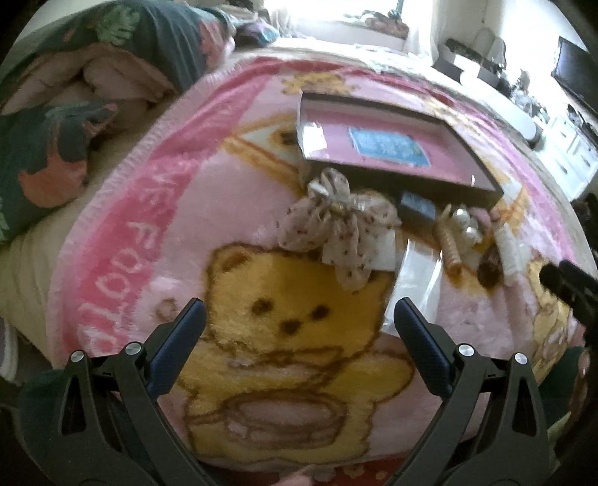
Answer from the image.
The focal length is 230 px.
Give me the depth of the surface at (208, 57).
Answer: 384 mm
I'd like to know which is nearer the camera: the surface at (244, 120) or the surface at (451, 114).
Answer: the surface at (244, 120)
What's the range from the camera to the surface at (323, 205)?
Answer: 174 mm
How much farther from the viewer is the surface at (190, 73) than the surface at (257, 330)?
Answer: 205 mm
